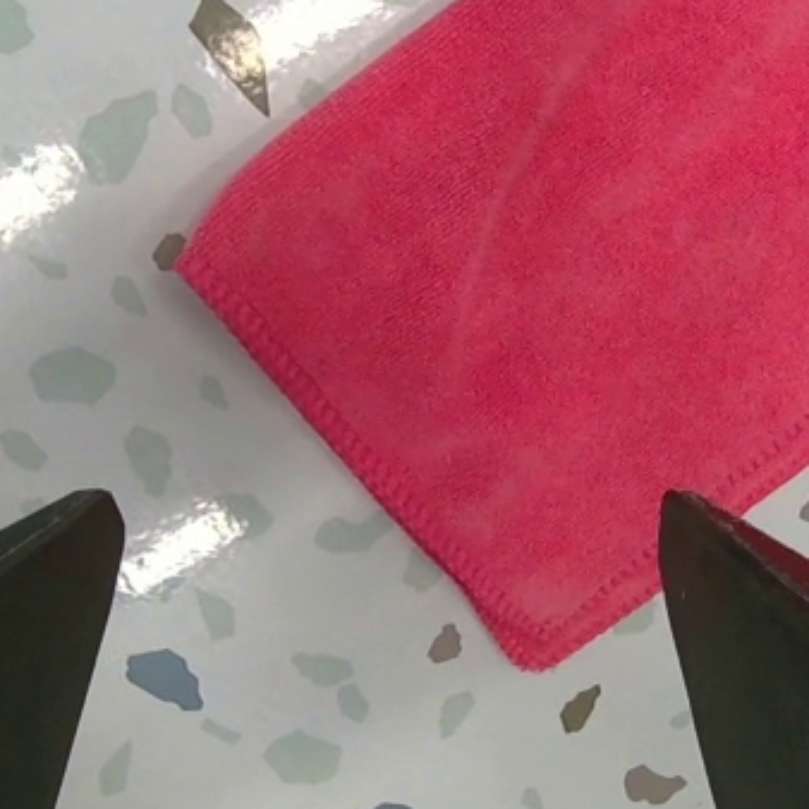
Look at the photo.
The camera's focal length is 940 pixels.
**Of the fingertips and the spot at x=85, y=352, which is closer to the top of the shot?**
The spot at x=85, y=352

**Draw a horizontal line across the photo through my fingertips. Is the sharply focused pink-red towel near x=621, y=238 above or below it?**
Above

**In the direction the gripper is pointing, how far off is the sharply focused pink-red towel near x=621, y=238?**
90mm

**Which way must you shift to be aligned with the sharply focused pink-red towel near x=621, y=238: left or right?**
Right

